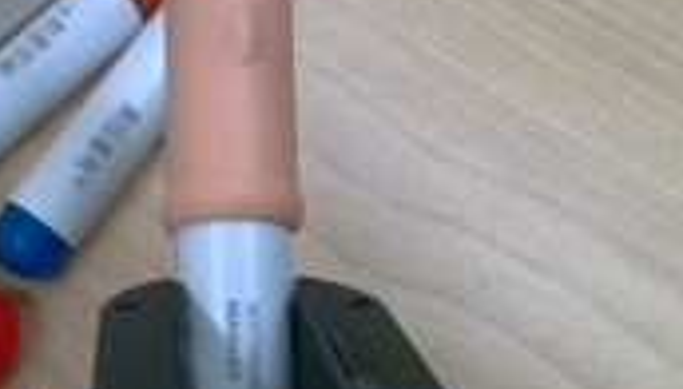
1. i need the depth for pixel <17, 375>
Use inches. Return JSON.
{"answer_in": 5.8}
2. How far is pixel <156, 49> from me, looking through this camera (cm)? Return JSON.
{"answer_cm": 15.8}
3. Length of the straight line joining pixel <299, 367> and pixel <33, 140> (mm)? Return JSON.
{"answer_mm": 90}
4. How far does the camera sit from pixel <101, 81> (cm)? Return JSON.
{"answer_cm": 16.7}
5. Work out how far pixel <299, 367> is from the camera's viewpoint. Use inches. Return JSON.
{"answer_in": 3.8}
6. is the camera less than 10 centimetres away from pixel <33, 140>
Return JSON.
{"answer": false}
